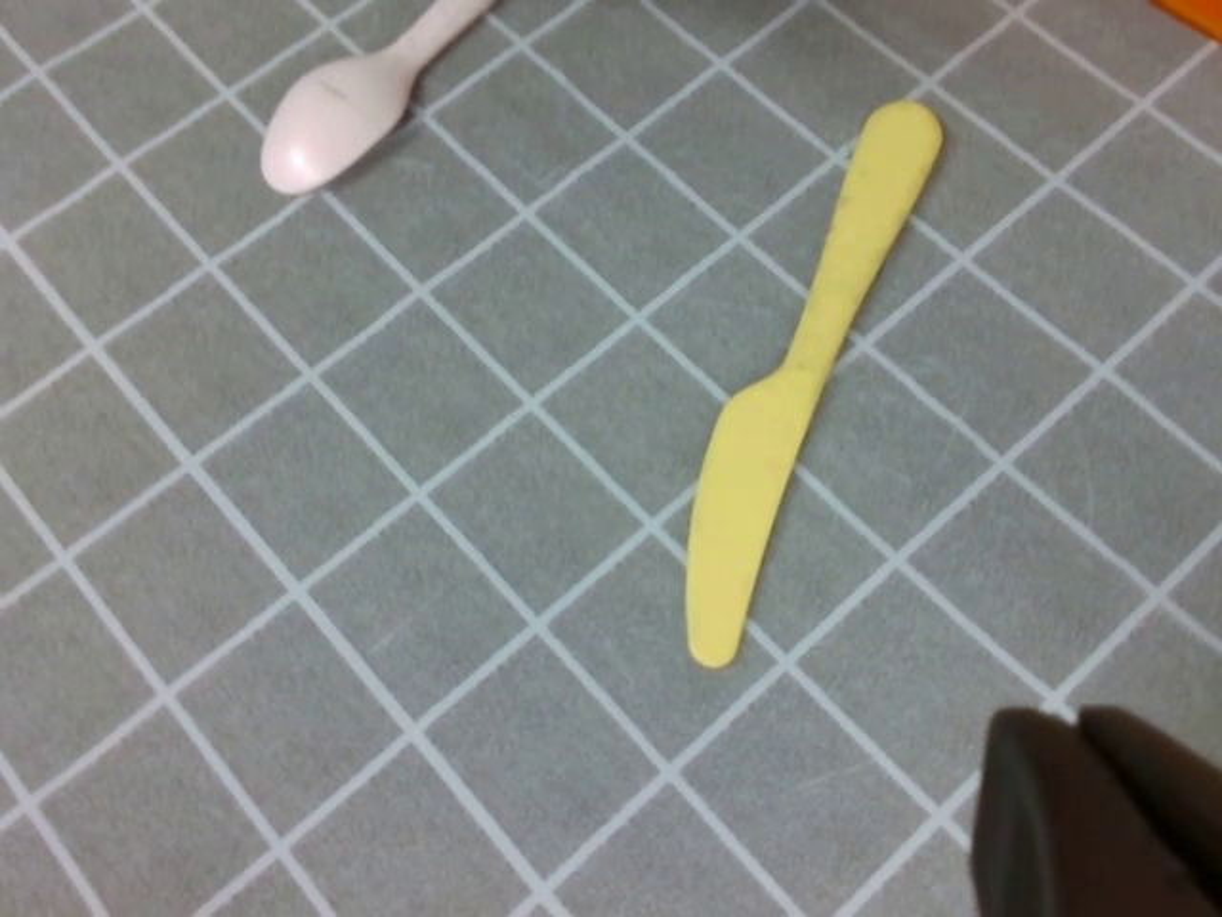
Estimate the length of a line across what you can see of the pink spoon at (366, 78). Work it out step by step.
Physical size: about 2.3 cm
Edges: (346, 58), (401, 113)
Apparent size = sqrt((401 - 346)^2 + (113 - 58)^2) = 78 px
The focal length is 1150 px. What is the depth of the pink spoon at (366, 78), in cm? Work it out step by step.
Distance = focal length * physical size / apparent size = 1150 * 2.3 / 78 = 33.9 cm
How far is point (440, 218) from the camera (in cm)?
33.4
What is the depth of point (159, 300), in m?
0.326
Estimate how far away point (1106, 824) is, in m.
0.092
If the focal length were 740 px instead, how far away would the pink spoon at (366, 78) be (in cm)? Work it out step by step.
Distance = focal length * physical size / apparent size = 740 * 2.3 / 78 = 21.8 cm
